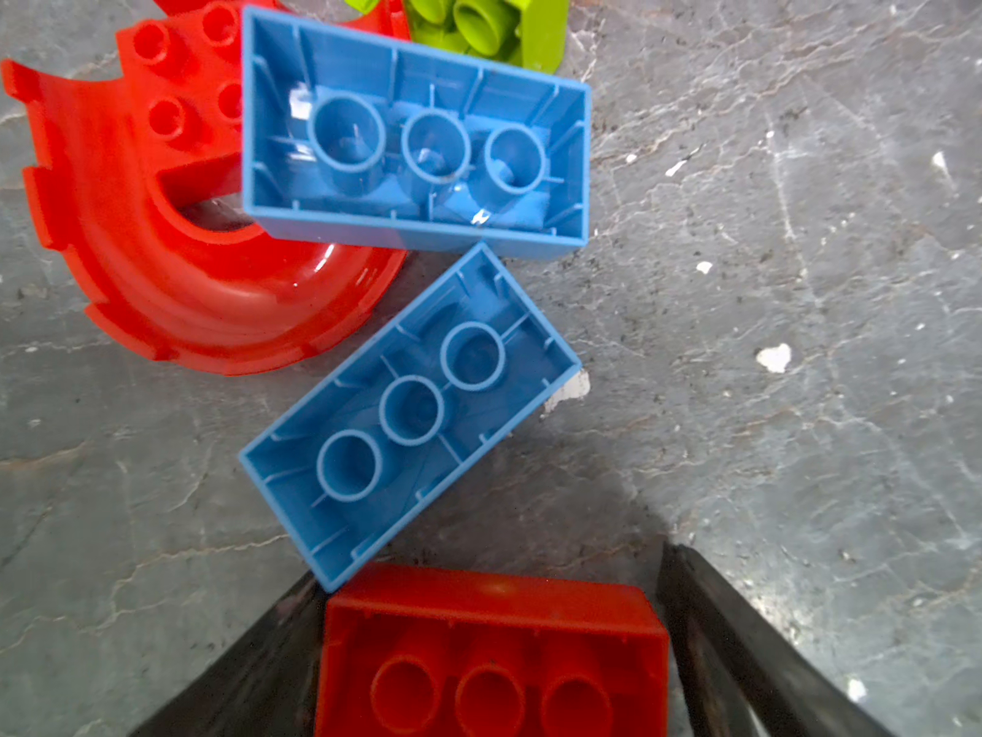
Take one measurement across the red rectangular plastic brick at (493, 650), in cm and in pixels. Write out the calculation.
Physical size ≈ 6.4 cm
Edges: (322, 650), (669, 650)
Apparent size = 669 - 322 = 347 px
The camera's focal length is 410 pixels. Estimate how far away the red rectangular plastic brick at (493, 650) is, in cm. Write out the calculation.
Depth = focal length · physical size / apparent size = 410 · 6.4 / 347 = 7.6 cm
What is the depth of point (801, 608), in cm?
9.6
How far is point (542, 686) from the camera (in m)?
0.078
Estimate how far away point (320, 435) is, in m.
0.091
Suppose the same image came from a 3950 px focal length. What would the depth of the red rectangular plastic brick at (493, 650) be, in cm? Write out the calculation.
Depth = focal length · physical size / apparent size = 3950 · 6.4 / 347 = 72.9 cm
